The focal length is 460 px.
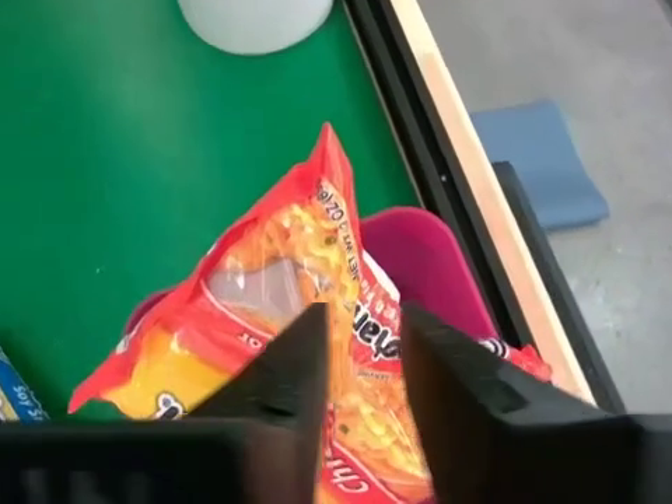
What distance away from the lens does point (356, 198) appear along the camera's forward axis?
0.764ft

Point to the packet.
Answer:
[333,300]

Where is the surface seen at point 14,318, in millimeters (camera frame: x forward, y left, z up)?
(219, 158, -33)

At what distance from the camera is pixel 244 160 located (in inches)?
9.44

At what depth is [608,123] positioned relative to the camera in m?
1.14

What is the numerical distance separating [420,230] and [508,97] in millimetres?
1150

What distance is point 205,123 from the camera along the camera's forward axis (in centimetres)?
24.6

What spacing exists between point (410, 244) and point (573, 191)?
3.413ft

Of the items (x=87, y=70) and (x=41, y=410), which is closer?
(x=41, y=410)

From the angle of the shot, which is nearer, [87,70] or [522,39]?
[87,70]

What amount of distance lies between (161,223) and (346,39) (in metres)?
0.14

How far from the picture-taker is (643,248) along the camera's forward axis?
3.465ft

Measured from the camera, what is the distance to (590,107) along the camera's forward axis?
1.15 metres

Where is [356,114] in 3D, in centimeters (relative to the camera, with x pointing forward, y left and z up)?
(24.6, -1.1, 7.5)

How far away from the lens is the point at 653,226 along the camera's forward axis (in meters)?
1.07

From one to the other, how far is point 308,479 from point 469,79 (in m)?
1.25

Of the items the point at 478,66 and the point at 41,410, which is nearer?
the point at 41,410

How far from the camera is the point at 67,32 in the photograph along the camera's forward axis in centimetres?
26.2
